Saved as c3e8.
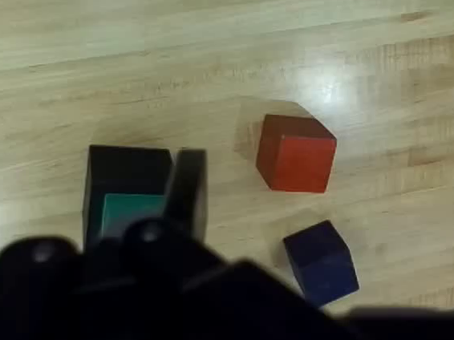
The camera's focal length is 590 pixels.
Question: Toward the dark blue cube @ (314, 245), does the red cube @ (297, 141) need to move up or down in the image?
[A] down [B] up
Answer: A

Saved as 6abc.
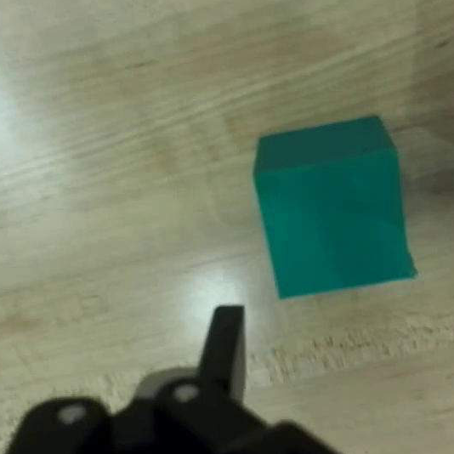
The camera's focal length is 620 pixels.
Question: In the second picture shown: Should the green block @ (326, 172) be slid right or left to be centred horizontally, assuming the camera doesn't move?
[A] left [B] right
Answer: A

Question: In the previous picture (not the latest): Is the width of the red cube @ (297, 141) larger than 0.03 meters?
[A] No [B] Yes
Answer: B

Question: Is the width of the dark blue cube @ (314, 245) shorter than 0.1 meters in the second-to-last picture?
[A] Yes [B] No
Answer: A

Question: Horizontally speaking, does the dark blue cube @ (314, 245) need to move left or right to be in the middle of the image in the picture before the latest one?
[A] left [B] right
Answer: A

